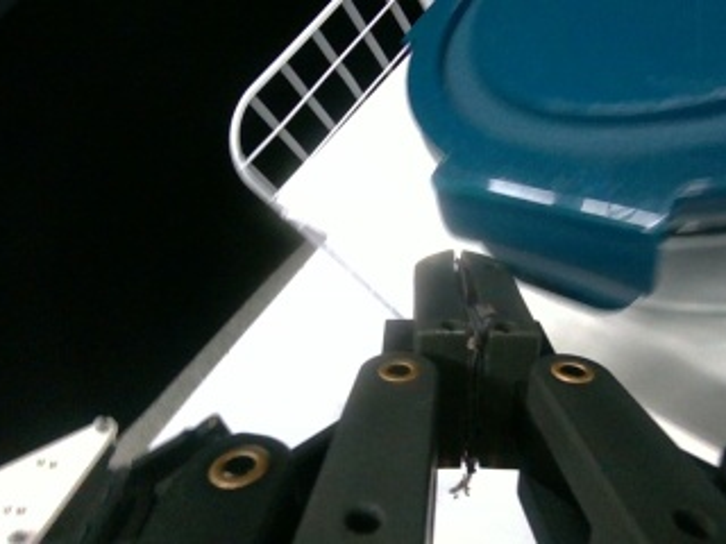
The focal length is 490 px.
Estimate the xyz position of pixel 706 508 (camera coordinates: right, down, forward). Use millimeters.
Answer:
(37, 25, 49)

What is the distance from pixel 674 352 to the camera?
28.9cm

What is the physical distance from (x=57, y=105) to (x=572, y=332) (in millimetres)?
664

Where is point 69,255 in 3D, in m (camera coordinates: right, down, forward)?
(-0.387, -0.023, 0.689)

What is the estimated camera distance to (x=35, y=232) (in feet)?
2.167

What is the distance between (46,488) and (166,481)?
0.060 meters

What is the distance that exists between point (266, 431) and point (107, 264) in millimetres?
403

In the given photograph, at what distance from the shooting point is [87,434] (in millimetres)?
257

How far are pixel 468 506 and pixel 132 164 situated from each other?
0.632 metres

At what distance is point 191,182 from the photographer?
77.4cm

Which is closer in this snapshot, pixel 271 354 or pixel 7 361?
pixel 271 354

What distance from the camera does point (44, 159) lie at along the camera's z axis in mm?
652

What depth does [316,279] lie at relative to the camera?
551 millimetres

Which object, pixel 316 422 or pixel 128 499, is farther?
pixel 316 422

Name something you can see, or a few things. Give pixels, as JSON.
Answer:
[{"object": "blue lid", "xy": [665, 103]}]

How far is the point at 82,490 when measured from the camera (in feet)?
0.832

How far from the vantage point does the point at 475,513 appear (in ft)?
1.047

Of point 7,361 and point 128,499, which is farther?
point 7,361
